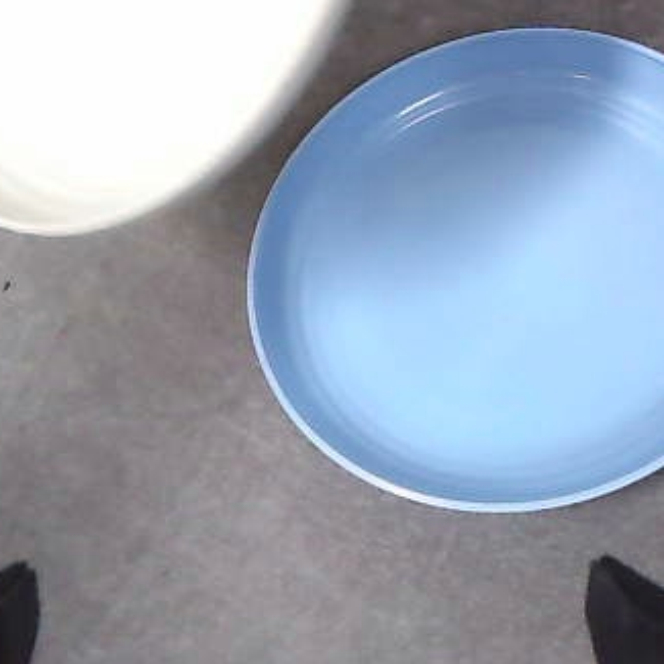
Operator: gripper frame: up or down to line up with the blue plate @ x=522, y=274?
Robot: down
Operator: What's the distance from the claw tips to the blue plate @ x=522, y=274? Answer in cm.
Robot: 26.1 cm
